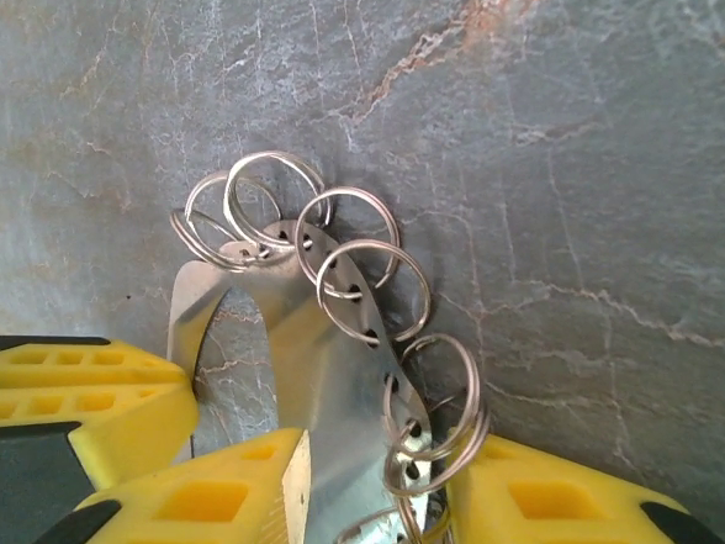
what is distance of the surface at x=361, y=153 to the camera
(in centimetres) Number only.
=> 9.8
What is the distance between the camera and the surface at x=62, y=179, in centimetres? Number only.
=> 23.1
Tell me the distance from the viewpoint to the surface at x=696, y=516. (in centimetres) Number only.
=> 6.7
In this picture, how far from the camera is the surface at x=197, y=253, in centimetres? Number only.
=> 14.3
